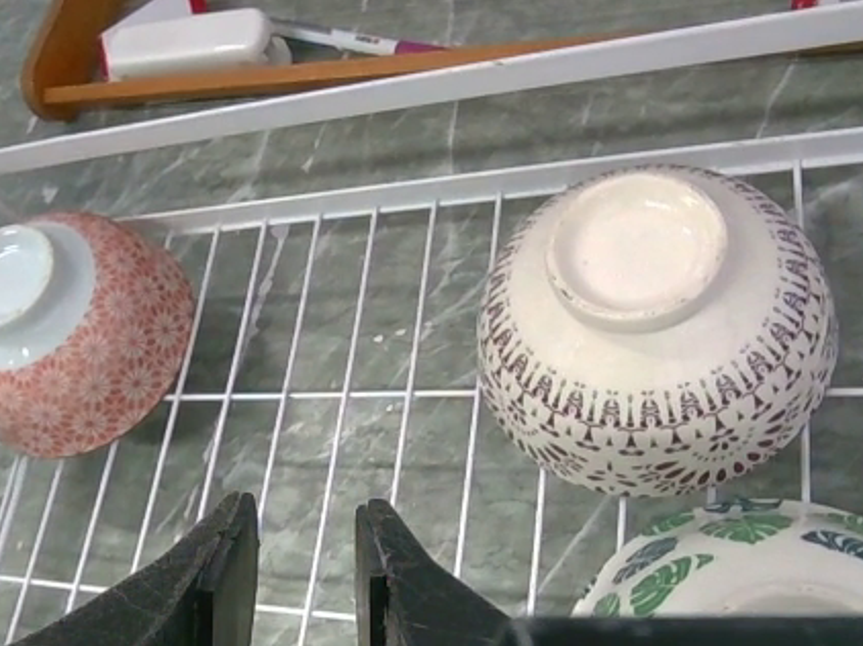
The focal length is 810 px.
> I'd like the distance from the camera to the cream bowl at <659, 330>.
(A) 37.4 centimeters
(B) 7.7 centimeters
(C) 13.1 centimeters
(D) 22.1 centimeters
D
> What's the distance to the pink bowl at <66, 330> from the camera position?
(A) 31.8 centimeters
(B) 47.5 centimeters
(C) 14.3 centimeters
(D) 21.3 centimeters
A
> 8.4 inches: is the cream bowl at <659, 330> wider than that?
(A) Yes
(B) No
B
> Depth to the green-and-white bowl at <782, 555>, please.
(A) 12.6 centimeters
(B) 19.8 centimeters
B
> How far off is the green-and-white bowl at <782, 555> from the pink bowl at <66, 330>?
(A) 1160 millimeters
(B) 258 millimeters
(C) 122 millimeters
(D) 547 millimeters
B
